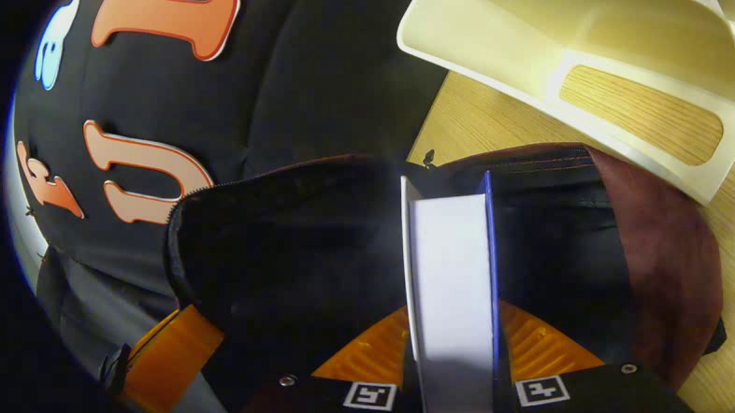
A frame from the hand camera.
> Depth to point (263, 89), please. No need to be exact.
0.40m
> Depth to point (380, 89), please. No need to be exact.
0.46m
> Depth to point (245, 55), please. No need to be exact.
0.36m
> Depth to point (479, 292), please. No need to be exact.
0.09m
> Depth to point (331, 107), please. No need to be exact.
0.45m
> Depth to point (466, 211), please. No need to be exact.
0.09m
